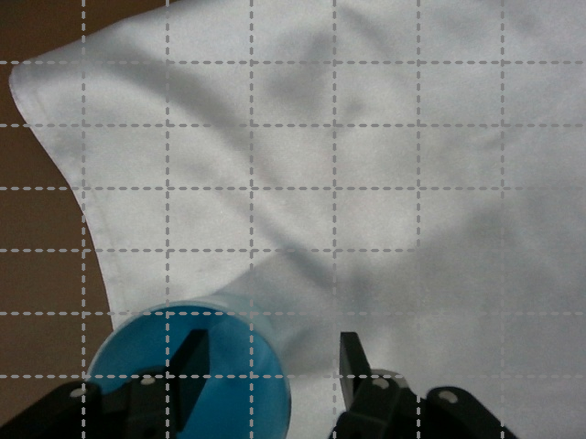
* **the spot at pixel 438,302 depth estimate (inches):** 7.9
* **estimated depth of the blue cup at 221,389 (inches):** 7.9
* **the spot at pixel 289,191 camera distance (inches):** 8.3
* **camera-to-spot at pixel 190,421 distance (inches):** 6.5
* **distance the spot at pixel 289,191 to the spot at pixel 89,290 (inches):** 5.7
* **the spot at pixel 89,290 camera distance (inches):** 8.9
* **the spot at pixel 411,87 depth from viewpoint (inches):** 8.1
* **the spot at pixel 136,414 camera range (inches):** 3.6
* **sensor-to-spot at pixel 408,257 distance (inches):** 8.0
